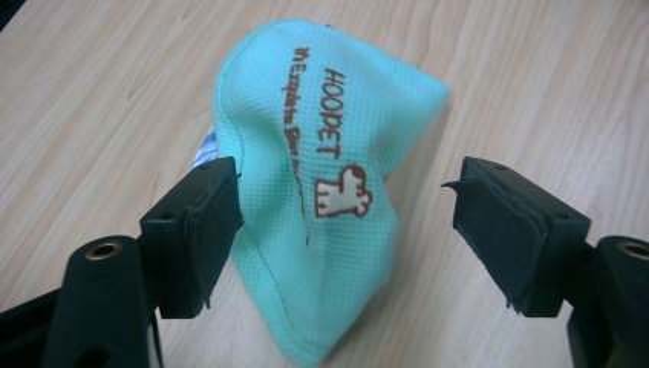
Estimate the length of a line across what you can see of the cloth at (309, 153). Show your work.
Real span ~ 14.7 cm
Edges: (259, 308), (348, 37)
Span in the image = sqrt((348 - 259)**2 + (308 - 37)**2) = 285 px
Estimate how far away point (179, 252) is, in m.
0.073
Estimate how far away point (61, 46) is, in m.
0.280
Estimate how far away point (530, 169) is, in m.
0.171
